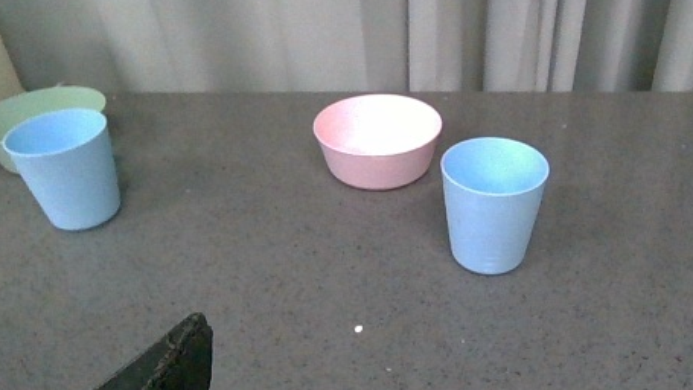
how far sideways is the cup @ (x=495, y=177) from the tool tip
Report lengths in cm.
right: 5.8 cm
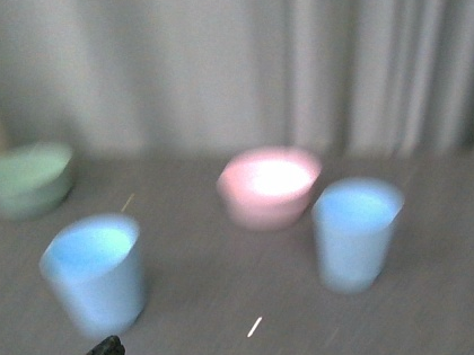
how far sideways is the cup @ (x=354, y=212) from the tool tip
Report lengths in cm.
right: 7.3 cm
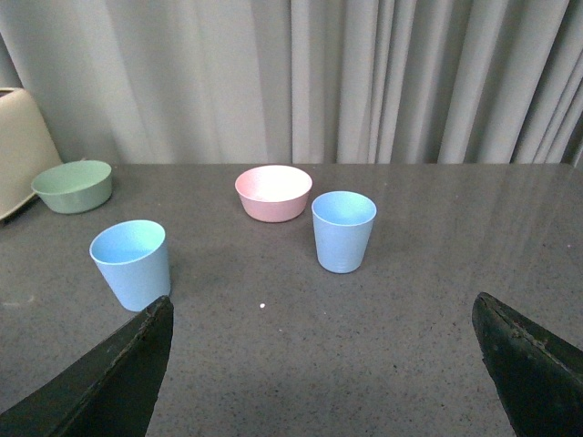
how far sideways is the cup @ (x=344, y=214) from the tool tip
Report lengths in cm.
right: 6.0 cm
